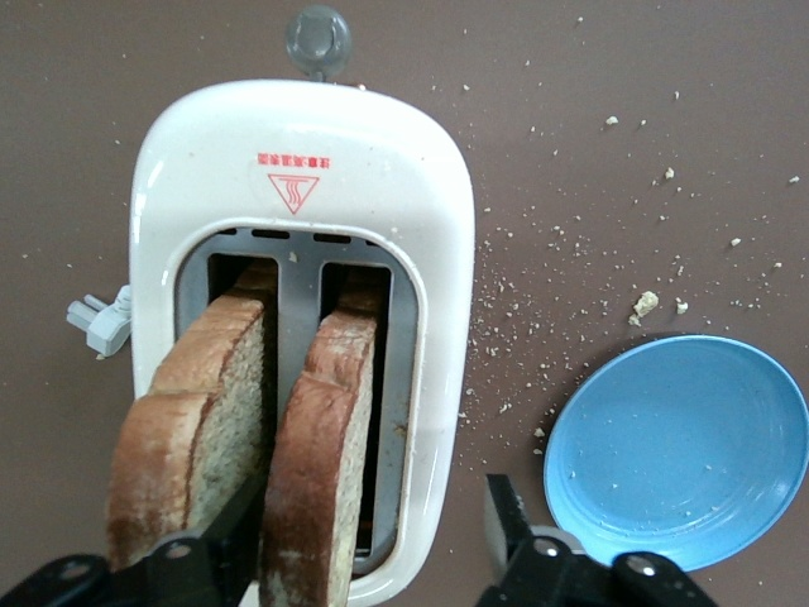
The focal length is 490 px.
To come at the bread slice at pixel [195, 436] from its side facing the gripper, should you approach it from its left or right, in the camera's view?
right
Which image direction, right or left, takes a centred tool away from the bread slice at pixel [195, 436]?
right
